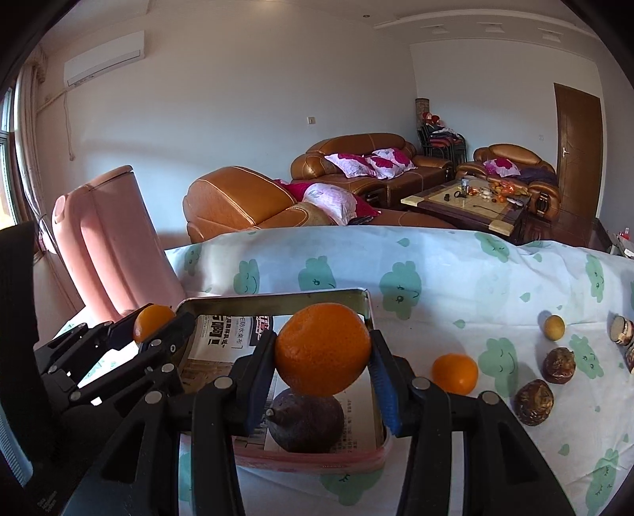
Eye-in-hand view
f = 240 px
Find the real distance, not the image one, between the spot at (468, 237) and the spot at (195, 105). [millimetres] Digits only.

2458

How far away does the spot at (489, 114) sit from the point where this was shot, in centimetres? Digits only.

258.8

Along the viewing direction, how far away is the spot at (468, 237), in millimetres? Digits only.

242

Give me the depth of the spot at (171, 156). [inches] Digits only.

67.8

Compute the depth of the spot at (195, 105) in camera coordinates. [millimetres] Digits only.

1647

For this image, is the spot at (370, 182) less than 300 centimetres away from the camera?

Yes.

